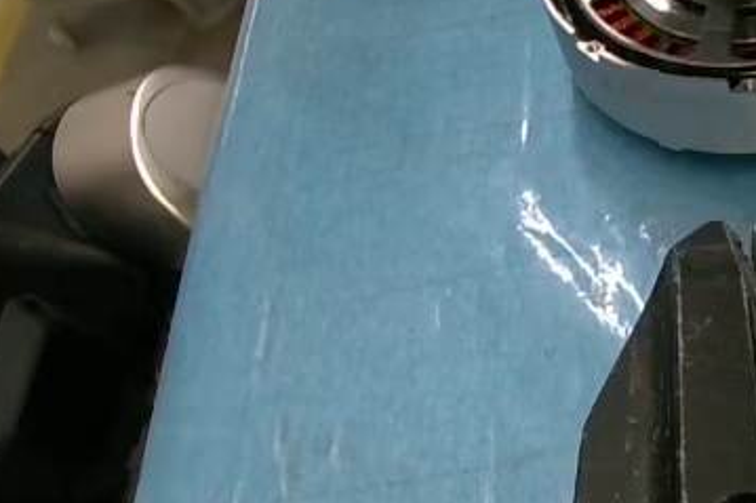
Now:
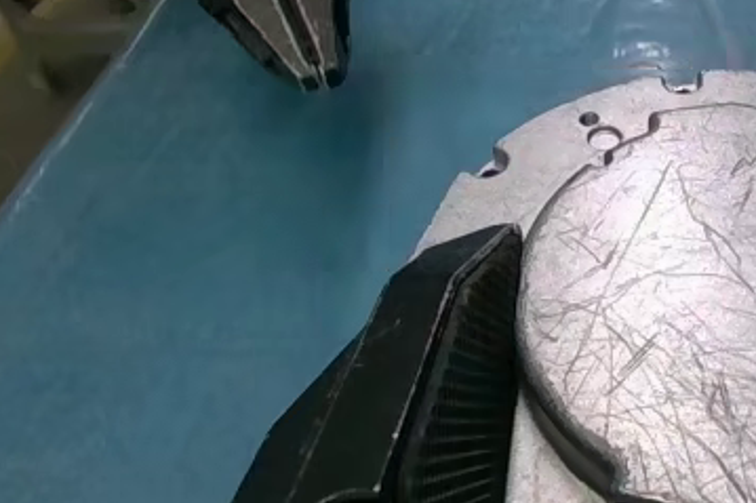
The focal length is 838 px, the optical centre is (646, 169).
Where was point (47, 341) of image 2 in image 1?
[326, 48]
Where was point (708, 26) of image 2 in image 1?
out of view
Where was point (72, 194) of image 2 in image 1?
out of view
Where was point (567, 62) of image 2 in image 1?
out of view
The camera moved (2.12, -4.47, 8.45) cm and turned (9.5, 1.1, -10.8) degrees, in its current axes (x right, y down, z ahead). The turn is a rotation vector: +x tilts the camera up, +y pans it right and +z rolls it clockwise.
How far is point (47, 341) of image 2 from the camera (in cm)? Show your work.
Match in image 1: (326, 48)
Lens distortion: small
Corrected for the turn = (326, 48) rotated by (-9.5, -1.1, 10.8) degrees = (328, 128)
Disparity in x = 328 - 47 = 281 px
Pixels from centre = 328 - 646 = -318 px
Depth = (focal length × move right - pixels from centre × move ahead) / disparity = (838 × 2.12 - (-318) × 8.45) / 281 = (1776.56 - (-2687.1)) / 281 = 4463.66 / 281 = 15.9 cm
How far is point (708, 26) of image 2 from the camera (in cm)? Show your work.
Match in image 1: out of view, so can't triangulate
Estimated depth ≈ 22.1 cm
